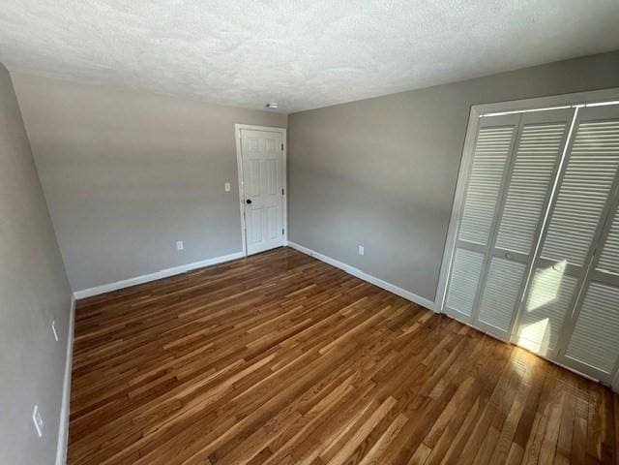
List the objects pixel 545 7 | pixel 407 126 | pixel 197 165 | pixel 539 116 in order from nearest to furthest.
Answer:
pixel 545 7 → pixel 539 116 → pixel 407 126 → pixel 197 165

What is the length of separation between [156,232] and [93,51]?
199 centimetres

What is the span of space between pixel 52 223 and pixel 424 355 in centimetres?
378

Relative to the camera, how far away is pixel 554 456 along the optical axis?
1.38 m

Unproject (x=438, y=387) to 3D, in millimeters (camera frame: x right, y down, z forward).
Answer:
(953, 1139, 1785)

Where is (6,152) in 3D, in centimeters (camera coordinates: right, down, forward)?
(-192, -51, 154)

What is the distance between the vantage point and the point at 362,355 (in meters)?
2.07

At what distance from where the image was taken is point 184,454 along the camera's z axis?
1.34m

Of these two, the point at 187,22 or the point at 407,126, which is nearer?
the point at 187,22

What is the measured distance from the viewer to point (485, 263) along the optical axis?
228 cm

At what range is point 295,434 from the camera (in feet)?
4.78

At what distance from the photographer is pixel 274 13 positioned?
4.09 feet

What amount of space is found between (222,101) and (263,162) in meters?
1.06

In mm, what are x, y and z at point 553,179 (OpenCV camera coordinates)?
(1837, -397, 1819)

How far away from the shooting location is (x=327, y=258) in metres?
3.89

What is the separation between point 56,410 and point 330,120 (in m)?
3.69

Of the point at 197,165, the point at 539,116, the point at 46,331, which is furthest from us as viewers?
the point at 197,165

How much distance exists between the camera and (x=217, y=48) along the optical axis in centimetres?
165

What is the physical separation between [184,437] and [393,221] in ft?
8.67

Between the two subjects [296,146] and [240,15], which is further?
[296,146]

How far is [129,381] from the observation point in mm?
1773

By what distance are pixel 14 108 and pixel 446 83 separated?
3.72 metres

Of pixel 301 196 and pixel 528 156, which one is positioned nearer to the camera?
pixel 528 156
